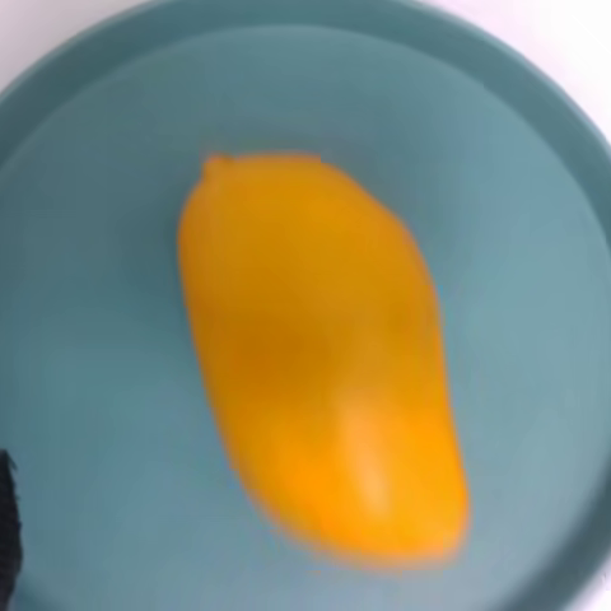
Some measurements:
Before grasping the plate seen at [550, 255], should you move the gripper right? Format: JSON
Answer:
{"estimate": true}
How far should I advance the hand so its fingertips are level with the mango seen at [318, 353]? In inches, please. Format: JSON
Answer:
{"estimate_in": 2.6}
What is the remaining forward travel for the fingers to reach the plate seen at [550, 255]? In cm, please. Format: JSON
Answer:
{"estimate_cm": 13.2}
